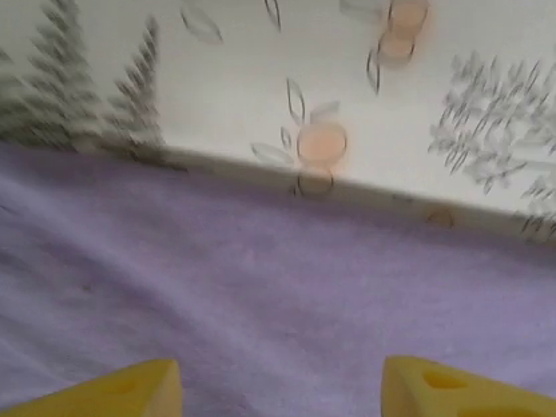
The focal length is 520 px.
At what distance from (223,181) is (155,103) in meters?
0.026

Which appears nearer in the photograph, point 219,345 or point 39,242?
point 39,242

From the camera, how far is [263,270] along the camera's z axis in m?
0.140

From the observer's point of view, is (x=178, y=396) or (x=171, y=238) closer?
(x=178, y=396)

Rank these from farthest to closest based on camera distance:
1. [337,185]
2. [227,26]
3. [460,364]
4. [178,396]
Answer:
[460,364] → [337,185] → [227,26] → [178,396]

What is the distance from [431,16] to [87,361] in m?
0.127

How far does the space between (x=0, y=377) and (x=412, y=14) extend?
14.5cm

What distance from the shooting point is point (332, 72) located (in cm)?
12.4

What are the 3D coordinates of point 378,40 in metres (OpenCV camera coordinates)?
(0.024, -0.040, 0.123)

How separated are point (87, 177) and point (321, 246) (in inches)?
2.46

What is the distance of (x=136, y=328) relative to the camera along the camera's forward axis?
14.3 centimetres

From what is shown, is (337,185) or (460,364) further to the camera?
(460,364)

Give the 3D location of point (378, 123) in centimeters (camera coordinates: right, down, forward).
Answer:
(2.6, -2.2, 13.2)

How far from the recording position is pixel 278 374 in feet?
0.519

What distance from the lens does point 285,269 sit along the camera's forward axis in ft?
0.464

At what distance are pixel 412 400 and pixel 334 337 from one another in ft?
0.261

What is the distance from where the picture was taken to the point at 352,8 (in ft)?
0.388

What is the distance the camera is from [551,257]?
15.7 centimetres

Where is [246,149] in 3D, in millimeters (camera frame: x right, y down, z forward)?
(-8, -15, 129)

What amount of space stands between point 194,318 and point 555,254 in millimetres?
109

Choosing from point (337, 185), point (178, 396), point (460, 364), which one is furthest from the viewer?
point (460, 364)

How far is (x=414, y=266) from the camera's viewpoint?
0.490 feet

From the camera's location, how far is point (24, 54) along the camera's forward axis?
0.112m
